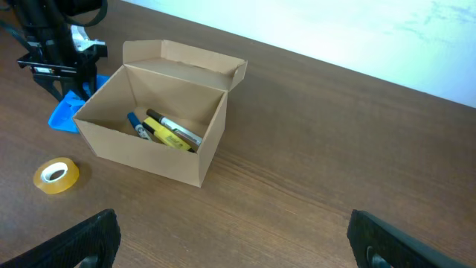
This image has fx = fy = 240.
Query: Left or right: where is the yellow tape roll located at x=52, y=185 relative to the jaws?
Result: left
Query: Along the line the hand is pointing, how far ahead of the fingertips does the yellow tape roll located at x=52, y=185 lie? I need it in m. Number only.
Result: 0.223
Query: Give the depth of the yellow highlighter located at x=151, y=125 relative to the camera. I need it in m. Number only.
Result: 0.450
Query: Which direction, left or right, aligns the end effector with the box located at x=175, y=78?
Result: left
Query: Tell me whether the jaws would still fall short of the box located at x=175, y=78 once pushed 0.2 m along their axis.
Result: Yes.
Query: On which side, left or right, of the fingers is the yellow highlighter located at x=151, y=125?
Result: left
